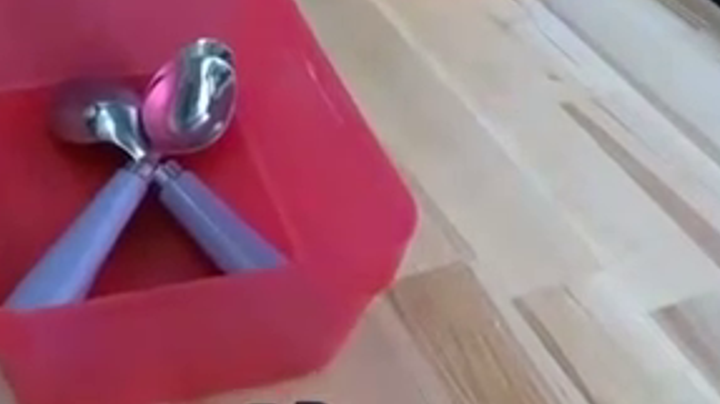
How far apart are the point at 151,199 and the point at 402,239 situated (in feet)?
0.395

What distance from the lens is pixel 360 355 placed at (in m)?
0.278

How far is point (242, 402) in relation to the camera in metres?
0.254

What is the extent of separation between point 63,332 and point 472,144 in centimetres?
22.1

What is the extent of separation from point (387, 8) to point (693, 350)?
0.733 feet

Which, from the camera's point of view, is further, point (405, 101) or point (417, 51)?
point (417, 51)

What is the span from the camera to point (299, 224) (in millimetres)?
310

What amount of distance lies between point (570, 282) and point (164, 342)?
0.554 feet

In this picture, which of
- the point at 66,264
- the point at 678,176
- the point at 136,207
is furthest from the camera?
the point at 678,176

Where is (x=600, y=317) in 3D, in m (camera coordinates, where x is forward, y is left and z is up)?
(0.313, -0.086, -0.043)

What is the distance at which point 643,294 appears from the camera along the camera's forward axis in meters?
0.325

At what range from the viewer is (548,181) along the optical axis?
0.362 metres

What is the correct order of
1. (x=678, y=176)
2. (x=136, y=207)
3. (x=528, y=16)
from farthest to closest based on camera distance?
(x=528, y=16) → (x=678, y=176) → (x=136, y=207)

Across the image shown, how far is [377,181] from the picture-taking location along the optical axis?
0.827 ft

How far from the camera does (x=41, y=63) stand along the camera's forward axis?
0.341m

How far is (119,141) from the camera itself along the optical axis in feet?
1.034

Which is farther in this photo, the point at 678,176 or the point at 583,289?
the point at 678,176

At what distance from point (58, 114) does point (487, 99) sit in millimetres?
193

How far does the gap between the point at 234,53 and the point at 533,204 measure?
0.138 m

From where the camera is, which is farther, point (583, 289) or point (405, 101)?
point (405, 101)

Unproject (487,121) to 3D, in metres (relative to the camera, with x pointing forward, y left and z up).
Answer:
(0.385, -0.054, 0.034)

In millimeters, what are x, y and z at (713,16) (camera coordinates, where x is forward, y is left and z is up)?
(485, -183, 96)

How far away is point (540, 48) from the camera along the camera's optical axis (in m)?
0.436
